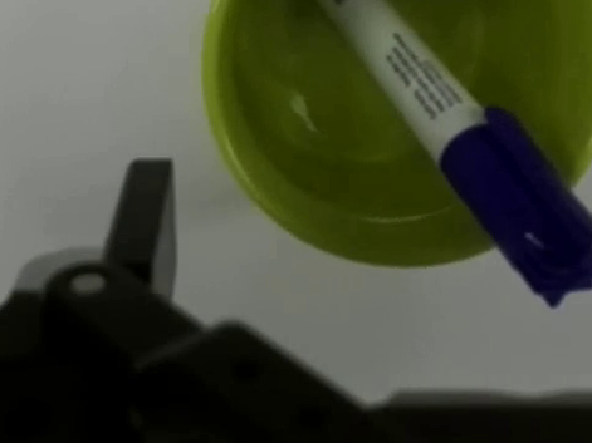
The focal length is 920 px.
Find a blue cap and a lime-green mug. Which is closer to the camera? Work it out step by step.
Blue cap: at (531, 212), depth ≈ 18.5 cm
Lime-green mug: at (531, 55), depth ≈ 24.0 cm
Comparison: 18.5 < 24.0
Closer to the camera: blue cap
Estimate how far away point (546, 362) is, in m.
0.299
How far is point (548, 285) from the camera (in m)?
0.179
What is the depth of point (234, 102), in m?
0.217
